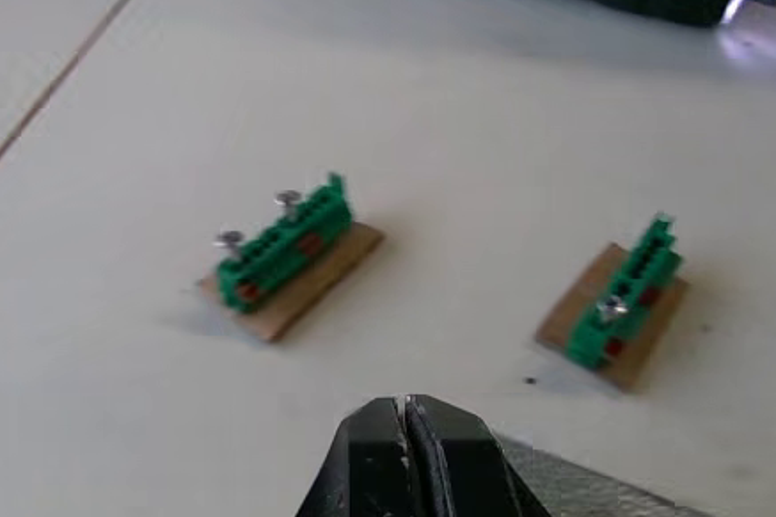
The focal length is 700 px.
1. Is the small green terminal block at (611, 320) closer to the image's right edge than to its left edge?
Options: no | yes
yes
2. As a diptych made by cutting this image in two, which panel omits the small silver screw at (229, 240), right or left?
Options: left | right
right
3. If the small green terminal block at (611, 320) were turned to face away from the small silver screw at (229, 240), which way would it face in the image, left or right?
Options: right | left
right
